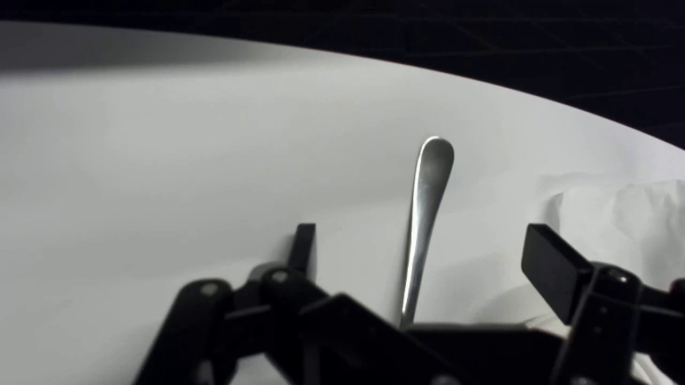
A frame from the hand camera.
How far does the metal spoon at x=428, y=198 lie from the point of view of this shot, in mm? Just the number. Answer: 190
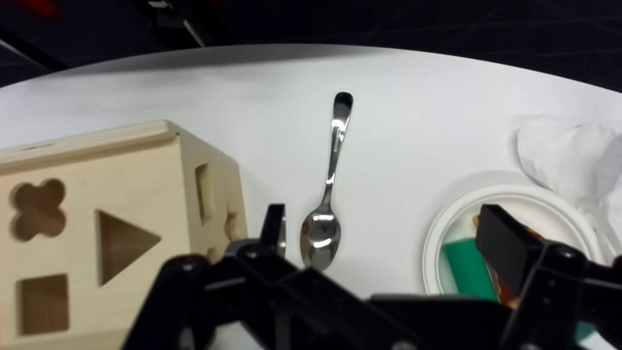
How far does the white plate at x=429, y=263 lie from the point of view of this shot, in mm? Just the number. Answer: 314
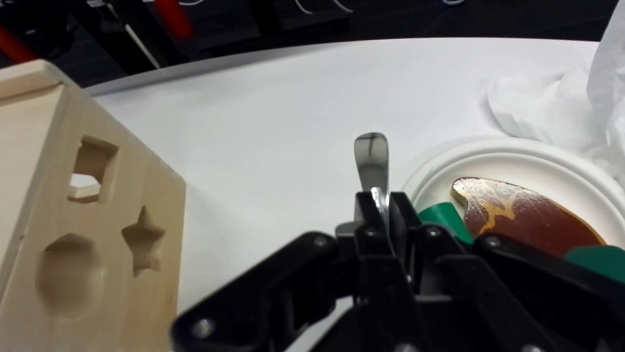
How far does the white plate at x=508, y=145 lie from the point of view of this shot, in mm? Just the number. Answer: 248
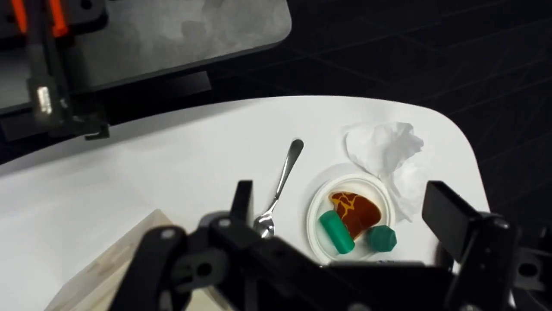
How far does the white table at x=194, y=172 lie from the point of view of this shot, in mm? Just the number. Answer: 430
